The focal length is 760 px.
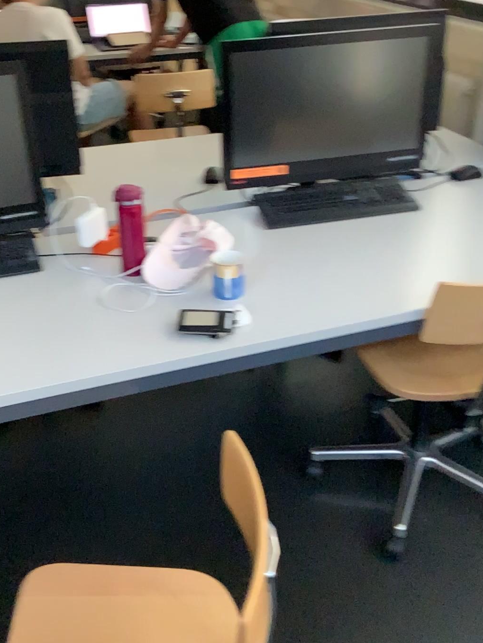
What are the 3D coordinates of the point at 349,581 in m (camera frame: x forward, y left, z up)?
(1.92, -0.26, -0.64)

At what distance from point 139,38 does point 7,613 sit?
2986mm

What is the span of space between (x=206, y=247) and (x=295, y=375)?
37.2 inches

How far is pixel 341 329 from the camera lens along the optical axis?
1609 millimetres

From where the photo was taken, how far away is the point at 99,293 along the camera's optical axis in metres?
1.71

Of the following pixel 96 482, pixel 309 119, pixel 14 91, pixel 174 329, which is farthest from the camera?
pixel 96 482

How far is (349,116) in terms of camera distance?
203 cm

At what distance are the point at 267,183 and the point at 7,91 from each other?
0.75m

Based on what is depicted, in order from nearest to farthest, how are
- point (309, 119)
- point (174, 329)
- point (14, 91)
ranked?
point (174, 329) < point (14, 91) < point (309, 119)

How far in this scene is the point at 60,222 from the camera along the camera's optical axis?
78.1 inches

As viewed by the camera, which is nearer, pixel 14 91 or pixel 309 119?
pixel 14 91

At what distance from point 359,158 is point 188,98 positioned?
1.57m

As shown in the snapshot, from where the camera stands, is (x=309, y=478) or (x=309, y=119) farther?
(x=309, y=478)

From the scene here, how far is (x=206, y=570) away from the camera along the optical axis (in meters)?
1.90

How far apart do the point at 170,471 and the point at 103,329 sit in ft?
2.71

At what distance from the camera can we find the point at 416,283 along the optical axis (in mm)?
1754

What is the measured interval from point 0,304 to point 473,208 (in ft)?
4.31

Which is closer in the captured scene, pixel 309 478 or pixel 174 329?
pixel 174 329

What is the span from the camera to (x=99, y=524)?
81.6 inches

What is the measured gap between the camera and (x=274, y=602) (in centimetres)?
186

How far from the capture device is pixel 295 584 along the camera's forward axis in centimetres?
191

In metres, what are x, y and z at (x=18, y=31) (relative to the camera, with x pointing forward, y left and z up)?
(3.43, 1.05, 1.36)

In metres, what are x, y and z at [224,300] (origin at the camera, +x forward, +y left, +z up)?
(1.62, 0.04, 0.04)
